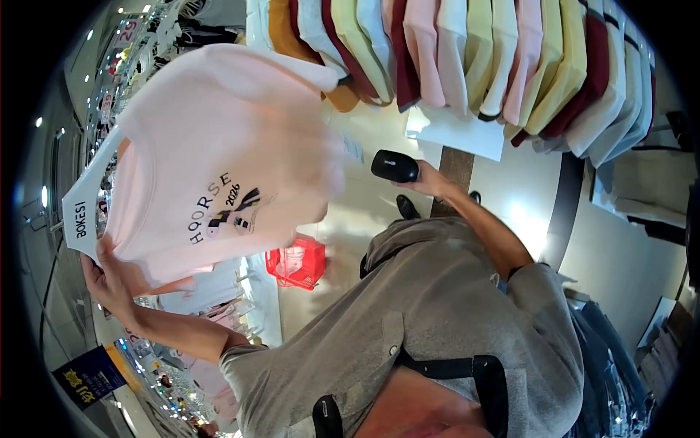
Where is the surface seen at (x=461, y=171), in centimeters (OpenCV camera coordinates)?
(63.0, -40.3, 127.3)

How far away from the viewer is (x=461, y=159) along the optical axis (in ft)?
4.13

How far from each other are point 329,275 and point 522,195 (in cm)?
167.9

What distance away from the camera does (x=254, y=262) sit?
2.35 meters

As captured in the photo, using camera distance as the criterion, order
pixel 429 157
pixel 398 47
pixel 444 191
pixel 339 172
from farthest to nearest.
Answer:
pixel 429 157 → pixel 339 172 → pixel 444 191 → pixel 398 47

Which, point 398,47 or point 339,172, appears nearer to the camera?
point 398,47

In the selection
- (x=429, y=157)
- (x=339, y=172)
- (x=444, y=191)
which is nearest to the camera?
(x=444, y=191)

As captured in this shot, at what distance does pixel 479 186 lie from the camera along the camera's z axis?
51.59 inches

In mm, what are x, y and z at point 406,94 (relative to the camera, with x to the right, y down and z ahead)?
(84, -264, 354)

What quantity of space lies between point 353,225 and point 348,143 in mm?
1197

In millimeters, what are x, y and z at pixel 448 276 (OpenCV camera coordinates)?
(131, 62, 314)

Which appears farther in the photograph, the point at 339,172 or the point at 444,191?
the point at 339,172

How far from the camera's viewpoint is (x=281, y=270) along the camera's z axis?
74.10 inches

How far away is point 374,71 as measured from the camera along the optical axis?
0.33 m

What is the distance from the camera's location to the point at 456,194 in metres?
0.42

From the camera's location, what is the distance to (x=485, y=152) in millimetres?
1136

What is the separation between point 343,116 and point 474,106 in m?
1.47

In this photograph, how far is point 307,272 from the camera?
73.34 inches

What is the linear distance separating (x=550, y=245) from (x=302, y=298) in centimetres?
225.0

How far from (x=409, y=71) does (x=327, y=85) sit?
0.517 ft

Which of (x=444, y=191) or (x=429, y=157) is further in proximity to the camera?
(x=429, y=157)

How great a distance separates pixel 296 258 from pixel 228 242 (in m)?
1.55

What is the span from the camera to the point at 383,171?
1.507 ft
